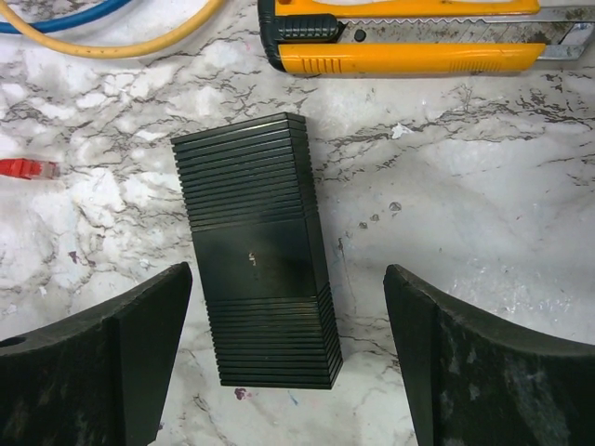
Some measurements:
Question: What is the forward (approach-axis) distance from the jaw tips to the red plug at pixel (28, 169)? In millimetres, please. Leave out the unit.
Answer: 105

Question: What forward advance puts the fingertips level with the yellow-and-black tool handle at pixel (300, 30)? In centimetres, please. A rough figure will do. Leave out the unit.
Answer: 10

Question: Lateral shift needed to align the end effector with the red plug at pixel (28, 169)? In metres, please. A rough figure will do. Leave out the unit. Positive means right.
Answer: -0.18

